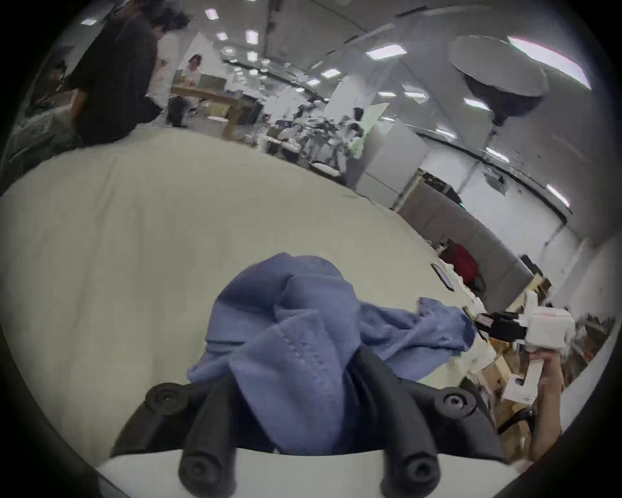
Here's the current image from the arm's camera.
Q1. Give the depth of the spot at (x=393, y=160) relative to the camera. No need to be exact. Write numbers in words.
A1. two hundred ninety-three centimetres

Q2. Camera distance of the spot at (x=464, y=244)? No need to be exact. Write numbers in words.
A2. eighty-seven centimetres

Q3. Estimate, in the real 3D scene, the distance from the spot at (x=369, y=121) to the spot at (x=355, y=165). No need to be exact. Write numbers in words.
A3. one hundred three centimetres

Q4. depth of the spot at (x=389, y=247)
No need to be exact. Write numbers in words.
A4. sixty-one centimetres

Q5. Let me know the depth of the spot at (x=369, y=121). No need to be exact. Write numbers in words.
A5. three hundred five centimetres

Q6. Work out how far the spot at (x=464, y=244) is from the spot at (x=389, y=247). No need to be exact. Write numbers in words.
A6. seventy centimetres

